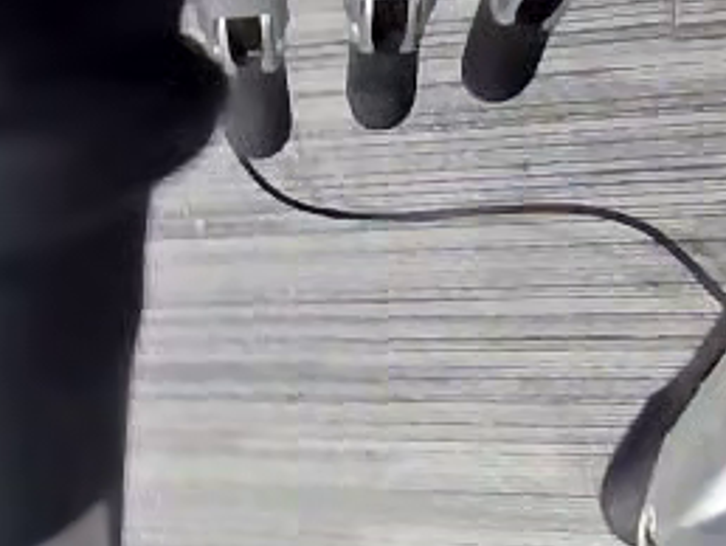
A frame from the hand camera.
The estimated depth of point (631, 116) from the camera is 591 mm.
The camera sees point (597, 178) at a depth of 592 mm.
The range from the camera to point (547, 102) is 598 mm.
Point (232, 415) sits 617 mm from the camera.
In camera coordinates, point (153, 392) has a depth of 624 mm.
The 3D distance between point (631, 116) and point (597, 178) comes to 46 mm.
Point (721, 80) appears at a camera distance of 586 mm.
